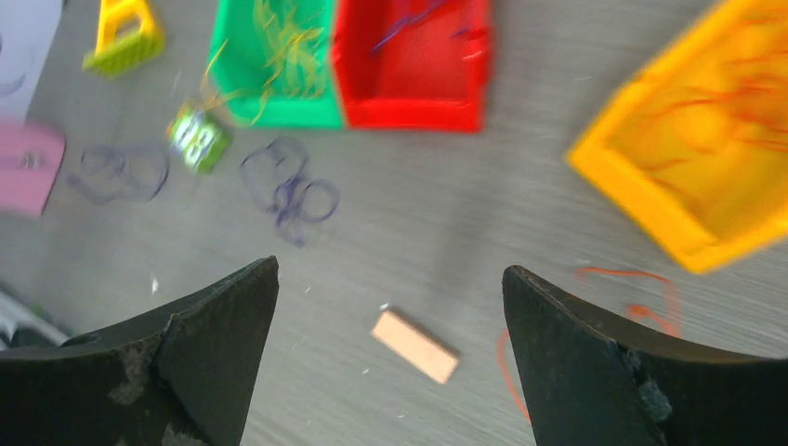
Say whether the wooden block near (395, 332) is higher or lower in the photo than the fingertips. lower
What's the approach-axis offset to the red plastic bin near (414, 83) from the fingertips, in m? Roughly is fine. ~0.26 m
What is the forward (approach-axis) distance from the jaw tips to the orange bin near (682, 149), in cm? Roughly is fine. ~16 cm
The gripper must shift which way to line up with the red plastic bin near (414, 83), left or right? right
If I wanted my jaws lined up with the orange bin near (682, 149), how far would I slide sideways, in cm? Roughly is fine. right by 22 cm
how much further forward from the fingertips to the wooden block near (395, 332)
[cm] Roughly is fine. ~7 cm
